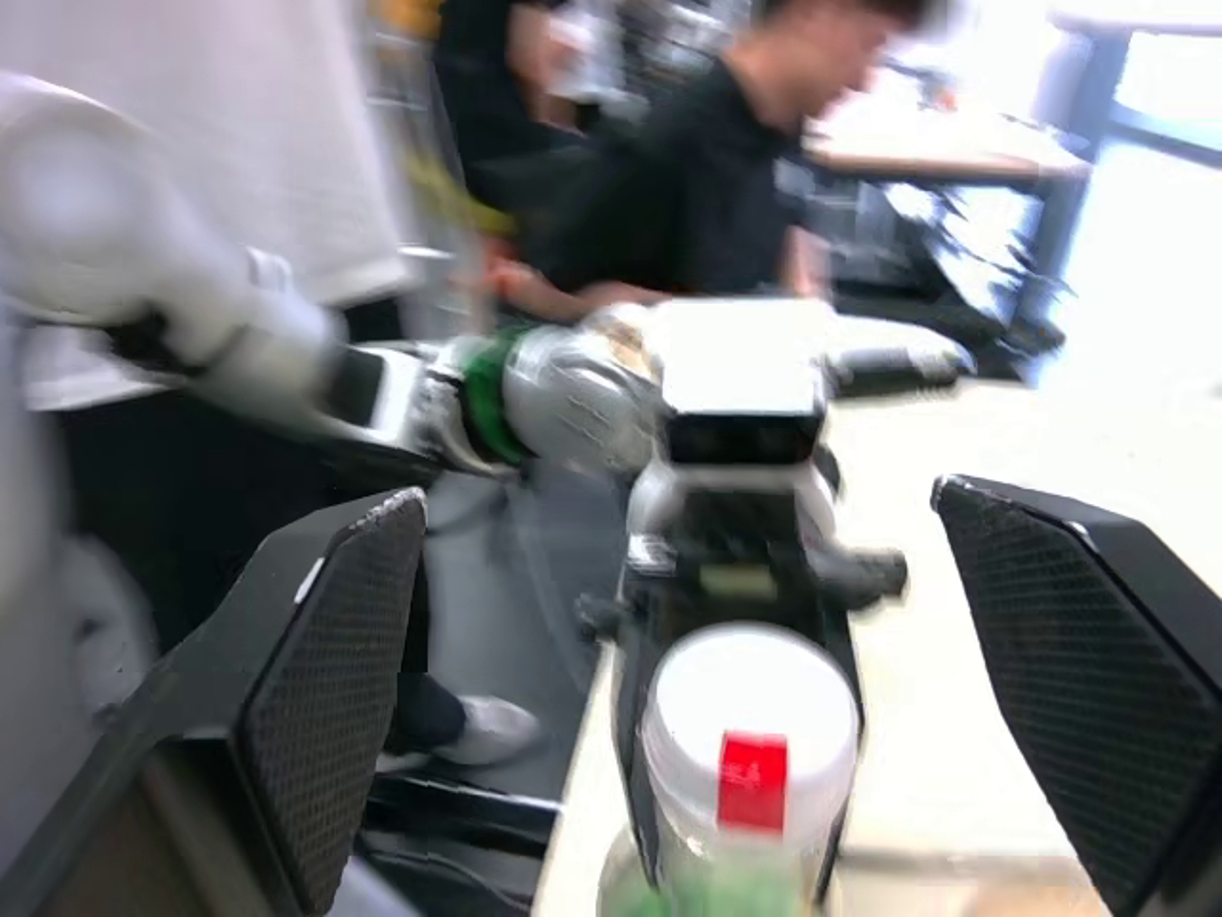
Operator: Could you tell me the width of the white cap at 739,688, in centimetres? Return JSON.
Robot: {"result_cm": 3.7}
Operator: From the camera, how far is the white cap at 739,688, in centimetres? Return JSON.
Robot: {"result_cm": 13.4}
